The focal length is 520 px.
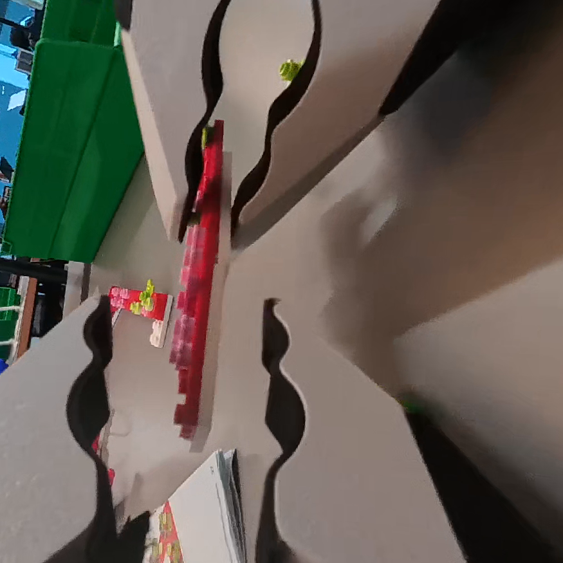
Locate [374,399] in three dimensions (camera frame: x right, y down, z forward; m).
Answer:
(0.016, 0.023, 0.099)

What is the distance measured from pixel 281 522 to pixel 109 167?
445 mm

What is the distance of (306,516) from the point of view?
0.072 meters

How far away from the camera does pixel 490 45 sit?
5.79 inches

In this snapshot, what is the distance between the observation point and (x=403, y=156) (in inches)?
6.39

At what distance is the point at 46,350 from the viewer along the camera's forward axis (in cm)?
10.0

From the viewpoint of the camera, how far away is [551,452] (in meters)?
0.103

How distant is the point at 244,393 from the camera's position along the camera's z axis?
0.670 feet

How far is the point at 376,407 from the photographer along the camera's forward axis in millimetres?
97

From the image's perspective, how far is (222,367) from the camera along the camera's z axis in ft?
0.744

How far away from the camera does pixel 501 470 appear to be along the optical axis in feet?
0.359

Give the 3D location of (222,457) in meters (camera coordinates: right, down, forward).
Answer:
(-0.024, 0.071, 0.195)

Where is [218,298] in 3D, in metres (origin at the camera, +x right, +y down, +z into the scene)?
(-0.018, 0.006, 0.136)
